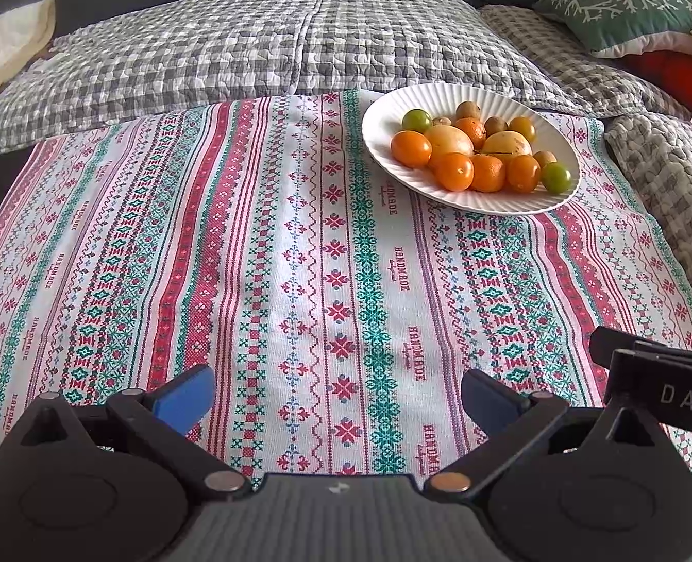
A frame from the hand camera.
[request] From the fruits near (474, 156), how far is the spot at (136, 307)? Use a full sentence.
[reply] Measured in 3D, the distance from the fruits near (474, 156) to the spot at (136, 307) is 30.0cm.
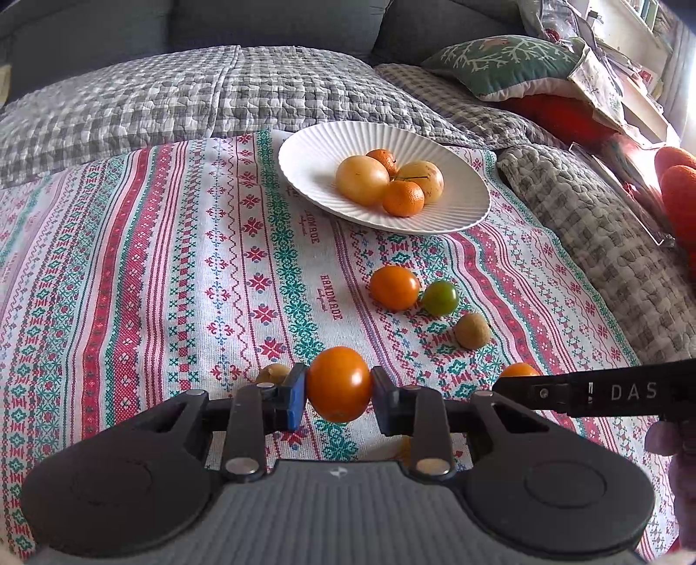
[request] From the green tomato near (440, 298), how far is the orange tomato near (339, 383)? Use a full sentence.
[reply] Measured in 3D, the distance from the green tomato near (440, 298) to the orange tomato near (339, 383) is 12.1cm.
